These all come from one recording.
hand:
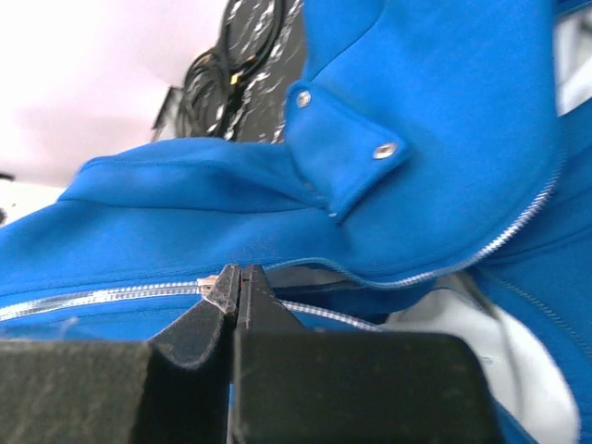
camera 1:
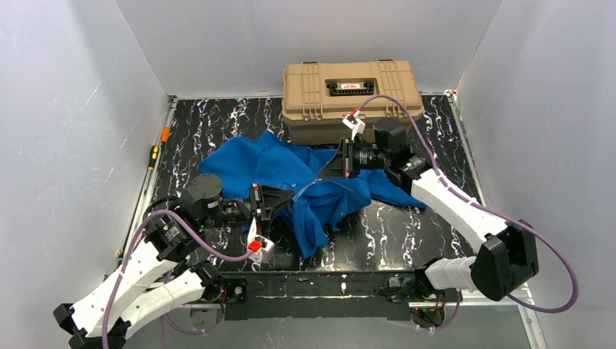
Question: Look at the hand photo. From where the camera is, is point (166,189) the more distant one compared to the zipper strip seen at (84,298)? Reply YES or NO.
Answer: YES

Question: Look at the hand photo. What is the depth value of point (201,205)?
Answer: approximately 218 mm

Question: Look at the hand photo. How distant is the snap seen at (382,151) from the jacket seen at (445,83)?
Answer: approximately 57 mm

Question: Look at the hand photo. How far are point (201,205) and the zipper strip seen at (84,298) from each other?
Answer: approximately 78 mm

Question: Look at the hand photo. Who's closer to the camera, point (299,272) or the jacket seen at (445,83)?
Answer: point (299,272)

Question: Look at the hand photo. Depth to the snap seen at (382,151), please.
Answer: approximately 241 mm

